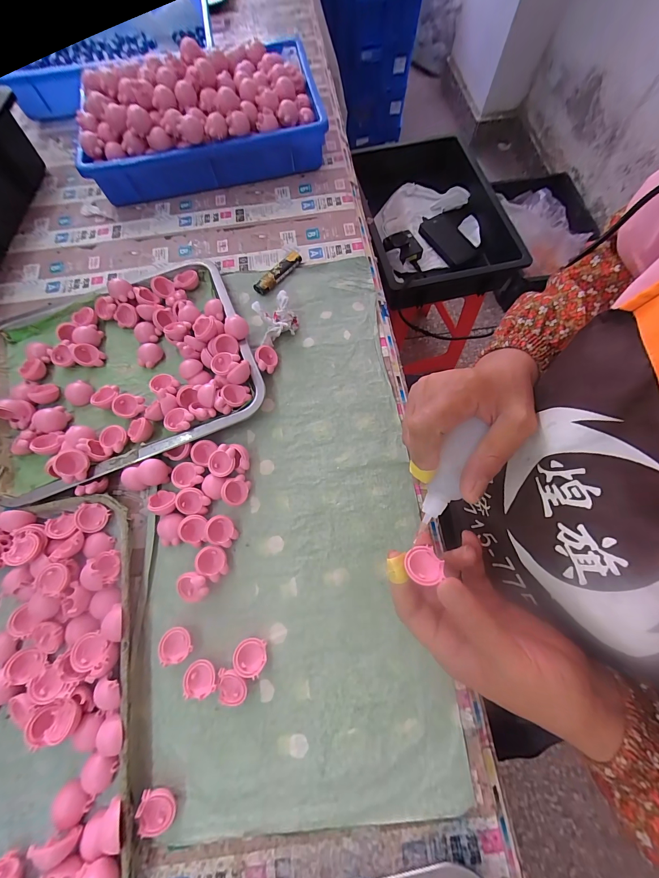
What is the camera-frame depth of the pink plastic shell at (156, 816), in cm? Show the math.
Edge pixels: (156, 787), (156, 837)
True size across the line of sight ≈ 4.1 cm
Apparent size = 837 - 787 = 50 px
Focal length ≈ 320 px
Distance = focal length * true size / apparent size = 320 * 4.1 / 50 = 26.2 cm
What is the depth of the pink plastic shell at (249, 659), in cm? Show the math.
Edge pixels: (250, 637), (250, 679)
True size across the line of sight ≈ 3.9 cm
Apparent size = 679 - 637 = 42 px
Distance = focal length * true size / apparent size = 320 * 3.9 / 42 = 29.7 cm
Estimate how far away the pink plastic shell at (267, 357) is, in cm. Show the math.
Edge pixels: (268, 345), (268, 374)
True size across the line of sight ≈ 3.6 cm
Apparent size = 374 - 345 = 29 px
Distance = focal length * true size / apparent size = 320 * 3.6 / 29 = 39.7 cm
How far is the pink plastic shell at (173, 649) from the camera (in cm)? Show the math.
Edge pixels: (175, 627), (175, 665)
True size across the line of sight ≈ 3.6 cm
Apparent size = 665 - 627 = 38 px
Distance = focal length * true size / apparent size = 320 * 3.6 / 38 = 30.3 cm
